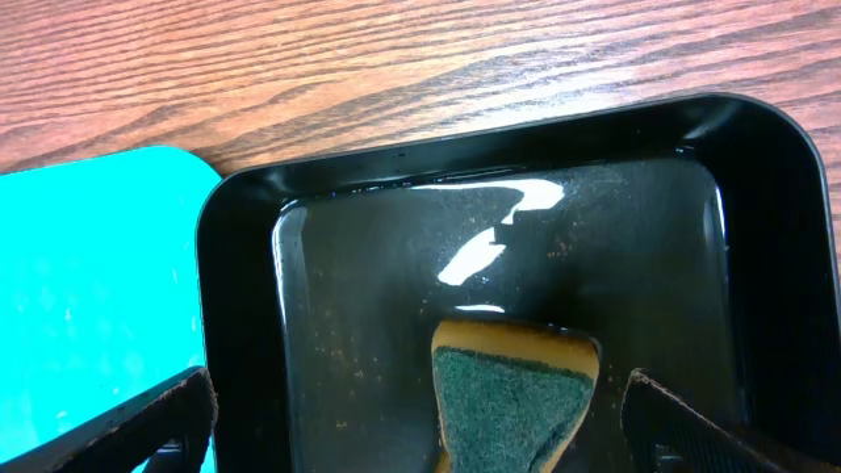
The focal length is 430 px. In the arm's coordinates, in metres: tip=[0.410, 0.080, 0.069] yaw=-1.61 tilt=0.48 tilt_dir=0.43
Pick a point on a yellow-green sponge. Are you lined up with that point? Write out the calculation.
Yellow-green sponge: pixel (511, 393)
Spot straight below the gripper: (451, 337)
Gap right in the image: about 0.021 m
Gap up in the image: about -0.015 m
Image right, in the arm's axes = (cos(yaw), sin(yaw)) = (cos(-1.61), sin(-1.61)) = (-0.039, -0.999)
Image up, in the arm's axes = (-sin(yaw), cos(yaw)) = (0.999, -0.039)
Move = gap right * image right + gap up * image up = 0.021 * (-0.039, -0.999) + (-0.015) * (0.999, -0.039) = (-0.016, -0.020) m
New position = tip + move = (0.410, 0.080) + (-0.016, -0.020) = (0.394, 0.060) m
Length of the move = sqrt((-0.016)^2 + (-0.020)^2) = 0.026 m
Lined up (within 0.02 m)? 0.026 >= 0.02, so no
